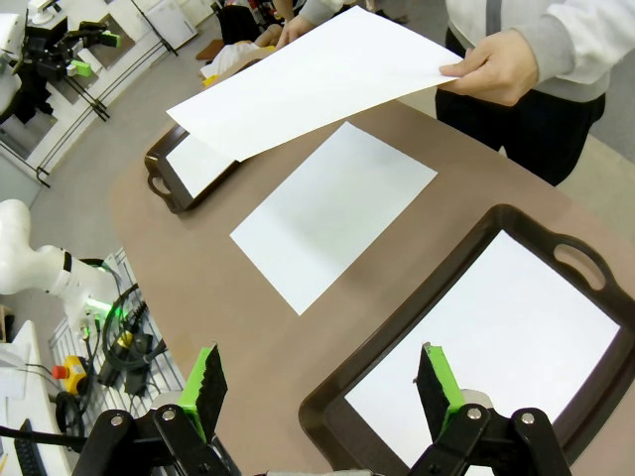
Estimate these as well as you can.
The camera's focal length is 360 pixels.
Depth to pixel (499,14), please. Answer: 41.3 cm
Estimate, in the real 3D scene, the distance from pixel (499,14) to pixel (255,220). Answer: 52.9 cm
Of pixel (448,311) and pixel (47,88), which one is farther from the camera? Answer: Pixel (47,88)
